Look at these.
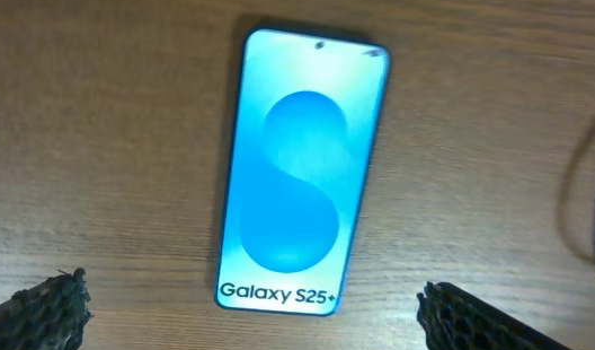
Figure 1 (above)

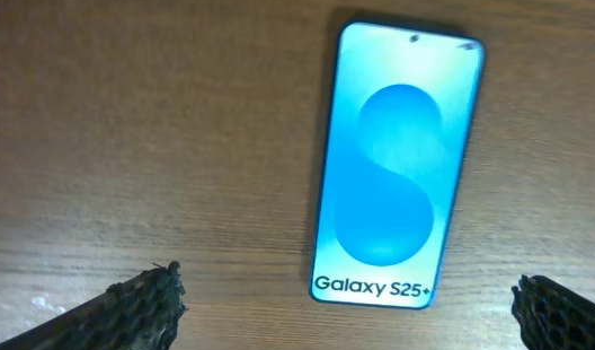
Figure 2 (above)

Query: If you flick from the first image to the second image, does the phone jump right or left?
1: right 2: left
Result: 1
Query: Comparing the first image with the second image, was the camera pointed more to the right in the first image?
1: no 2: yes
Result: 2
